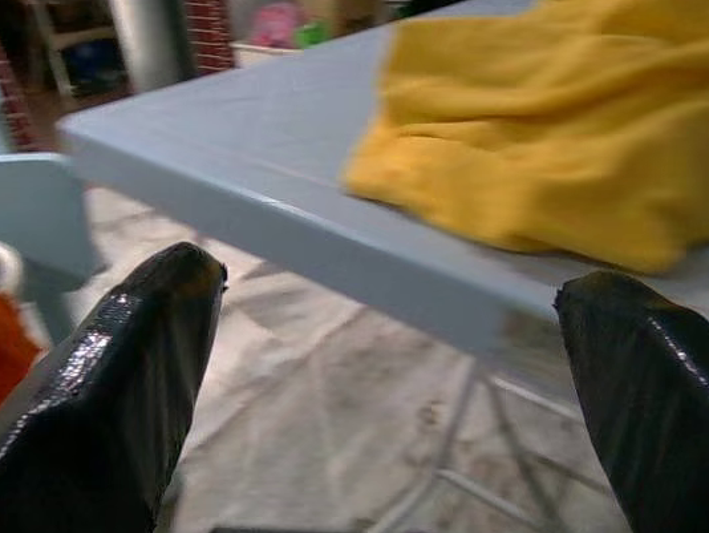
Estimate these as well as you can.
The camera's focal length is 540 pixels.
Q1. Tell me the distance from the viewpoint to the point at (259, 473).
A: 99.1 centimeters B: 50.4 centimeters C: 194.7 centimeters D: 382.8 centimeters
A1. A

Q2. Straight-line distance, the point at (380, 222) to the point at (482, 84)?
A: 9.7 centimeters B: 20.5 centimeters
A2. A

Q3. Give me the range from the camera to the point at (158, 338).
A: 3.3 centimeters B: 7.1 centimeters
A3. B

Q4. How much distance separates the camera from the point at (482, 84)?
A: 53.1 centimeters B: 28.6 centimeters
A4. B

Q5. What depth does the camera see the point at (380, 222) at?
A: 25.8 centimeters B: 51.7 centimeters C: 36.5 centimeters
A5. A

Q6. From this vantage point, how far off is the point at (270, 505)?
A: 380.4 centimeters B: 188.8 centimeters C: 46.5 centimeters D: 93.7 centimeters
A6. D

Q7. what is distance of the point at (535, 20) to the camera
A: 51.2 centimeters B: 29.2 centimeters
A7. B

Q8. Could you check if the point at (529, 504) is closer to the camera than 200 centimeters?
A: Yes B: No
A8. A

